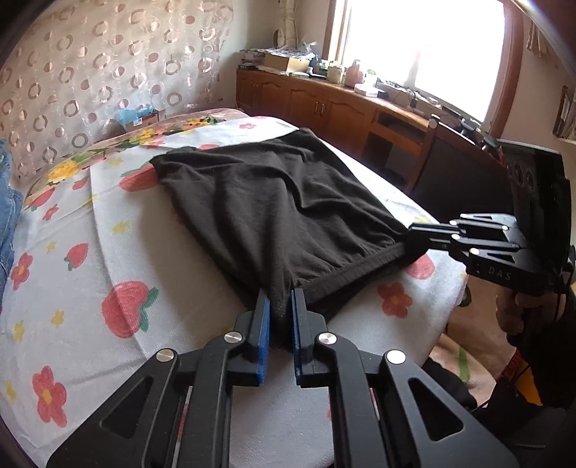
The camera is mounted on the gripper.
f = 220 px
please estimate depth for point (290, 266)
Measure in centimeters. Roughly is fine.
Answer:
It's 16 cm away.
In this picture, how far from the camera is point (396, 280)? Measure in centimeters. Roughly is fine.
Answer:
19 cm.
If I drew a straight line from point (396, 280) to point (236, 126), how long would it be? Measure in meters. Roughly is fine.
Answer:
Somewhere around 0.39 m.
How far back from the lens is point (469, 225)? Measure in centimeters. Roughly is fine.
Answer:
The camera is 16 cm from point (469, 225).
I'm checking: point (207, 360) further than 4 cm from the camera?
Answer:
Yes.
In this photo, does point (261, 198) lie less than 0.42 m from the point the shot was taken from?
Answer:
Yes.
